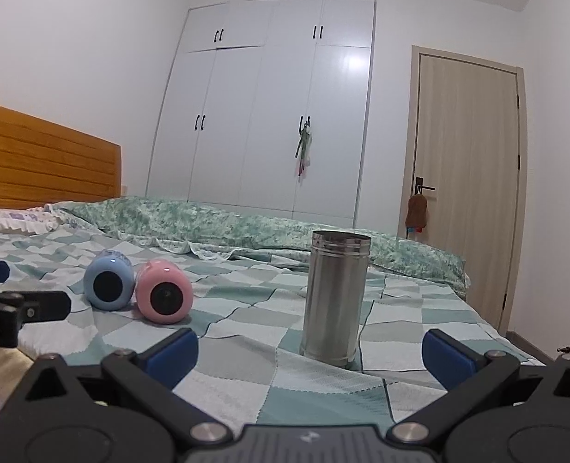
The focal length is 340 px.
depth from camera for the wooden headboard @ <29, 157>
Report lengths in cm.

146.0 centimetres

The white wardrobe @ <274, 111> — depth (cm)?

246.7 centimetres

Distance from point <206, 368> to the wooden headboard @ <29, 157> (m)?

1.839 metres

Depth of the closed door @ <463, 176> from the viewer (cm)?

212.4 centimetres

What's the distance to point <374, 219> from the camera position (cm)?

226.8 centimetres

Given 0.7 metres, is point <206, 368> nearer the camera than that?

yes

